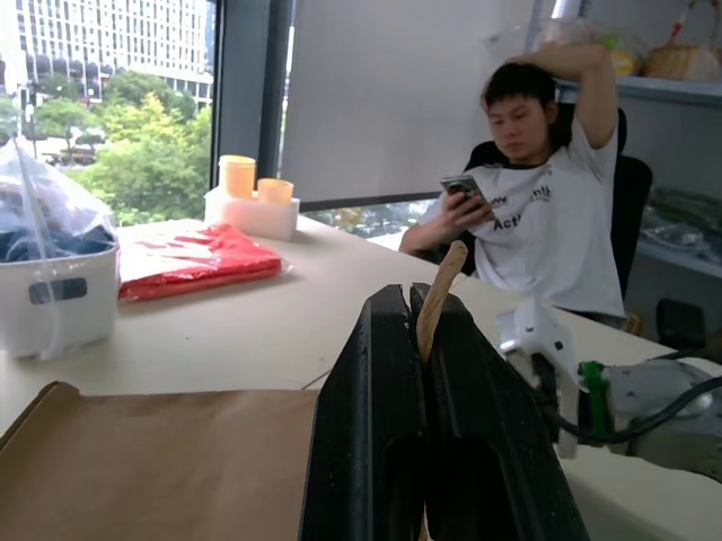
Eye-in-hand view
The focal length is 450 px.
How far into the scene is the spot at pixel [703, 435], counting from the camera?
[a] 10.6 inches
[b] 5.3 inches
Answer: a
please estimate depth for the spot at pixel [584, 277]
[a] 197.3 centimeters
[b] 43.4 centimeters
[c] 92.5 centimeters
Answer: c
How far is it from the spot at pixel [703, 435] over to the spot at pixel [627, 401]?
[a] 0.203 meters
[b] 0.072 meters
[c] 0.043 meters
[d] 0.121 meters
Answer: c
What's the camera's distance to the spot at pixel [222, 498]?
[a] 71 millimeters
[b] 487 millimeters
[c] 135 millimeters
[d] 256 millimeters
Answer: d
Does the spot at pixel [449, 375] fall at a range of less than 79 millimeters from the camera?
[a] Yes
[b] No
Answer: a
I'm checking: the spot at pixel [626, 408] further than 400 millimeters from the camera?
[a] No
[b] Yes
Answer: a
